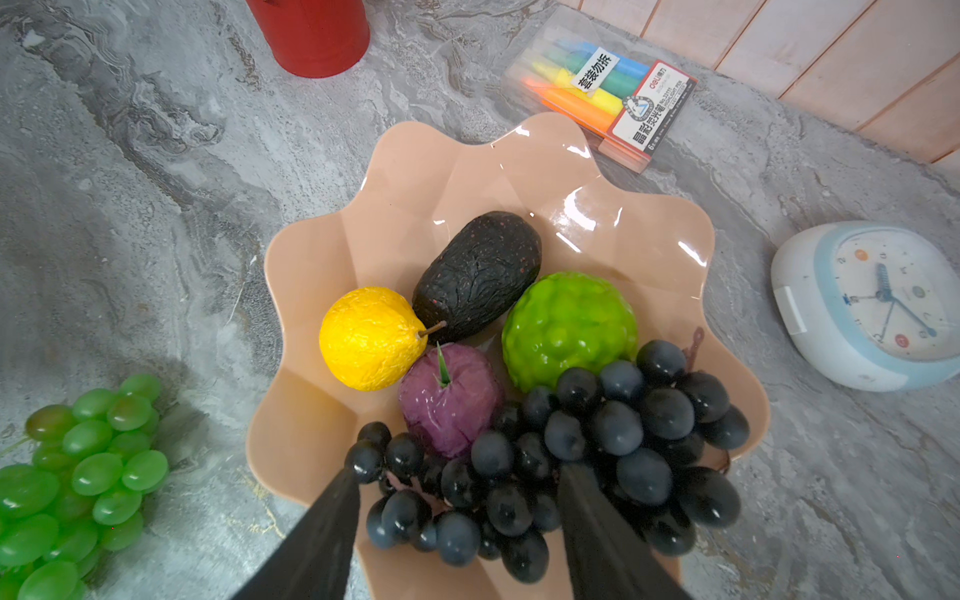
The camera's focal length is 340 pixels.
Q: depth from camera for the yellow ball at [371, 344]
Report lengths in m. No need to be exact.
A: 0.16 meters.
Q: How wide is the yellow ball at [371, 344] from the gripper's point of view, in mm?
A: 51 millimeters.
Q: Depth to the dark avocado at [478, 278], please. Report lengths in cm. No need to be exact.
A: 19 centimeters.
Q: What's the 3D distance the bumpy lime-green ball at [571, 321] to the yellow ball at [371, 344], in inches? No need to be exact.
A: 4 inches.
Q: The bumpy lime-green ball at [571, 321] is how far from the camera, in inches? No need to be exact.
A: 6 inches.
